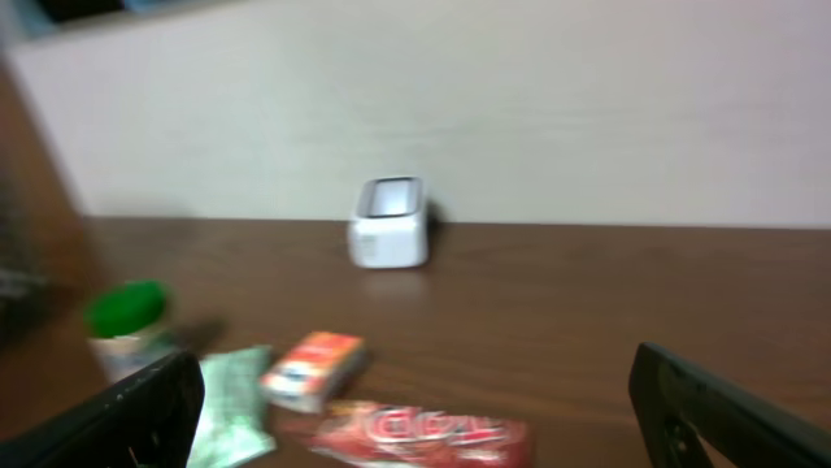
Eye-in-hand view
The green-lidded jar is positioned to the gripper's left.
Taken left-right from the claw, the white barcode scanner is located 32 millimetres to the left.
